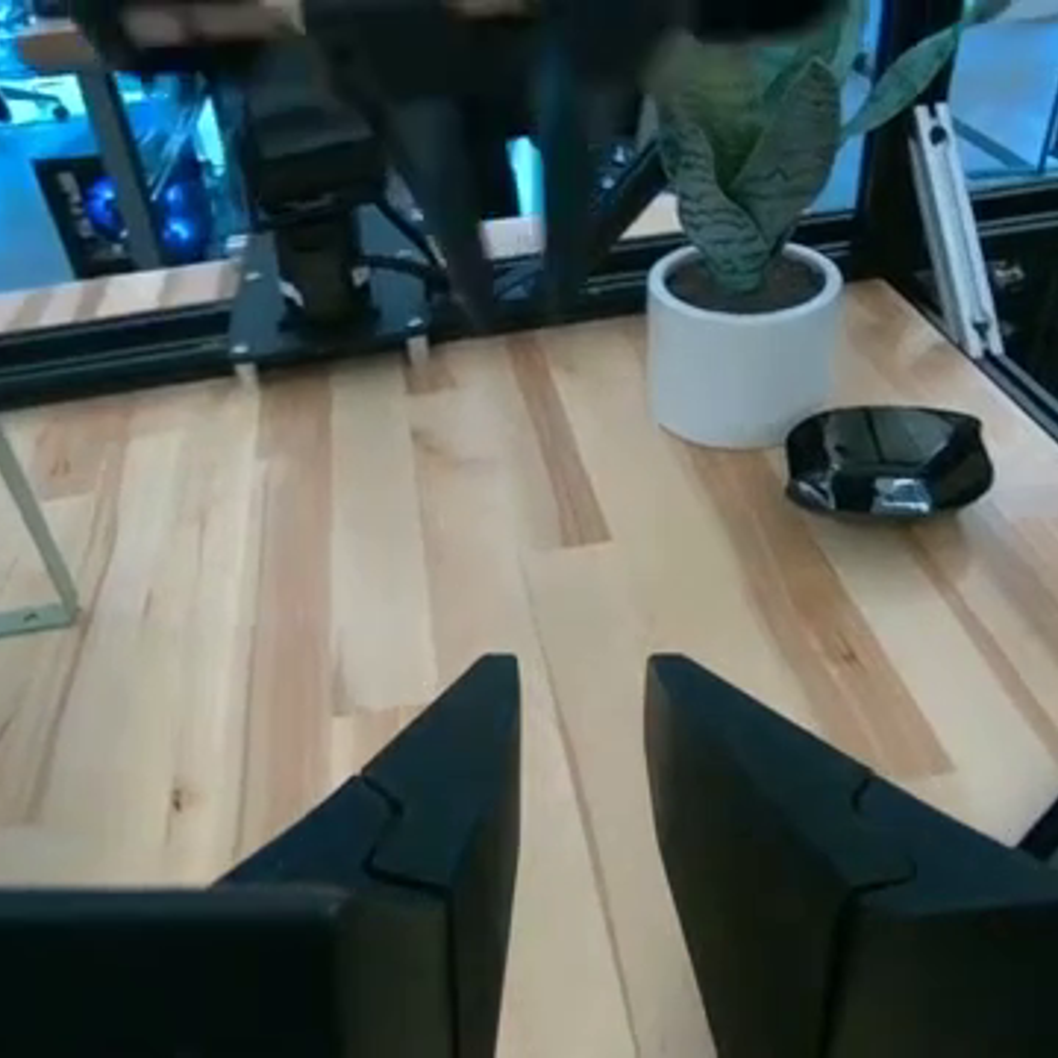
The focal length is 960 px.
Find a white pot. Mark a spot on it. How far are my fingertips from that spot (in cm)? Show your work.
Where the fingertips would meet: at (588, 705), depth ≈ 11.0 cm
White pot: at (739, 365), depth ≈ 46.0 cm
Ahead = object depth - fingertip depth = 46.0 - 11.0 = 35.0 cm
Right of the fingertips ≈ 10.6 cm
Down from the fingertips ≈ -10.3 cm
Total distance = √(ahead² + right² + down²) = √(35.0² + 10.6² + (-10.3)²) = 38.0 cm
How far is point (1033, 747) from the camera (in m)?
0.338
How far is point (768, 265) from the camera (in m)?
0.465
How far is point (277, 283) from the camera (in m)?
0.636
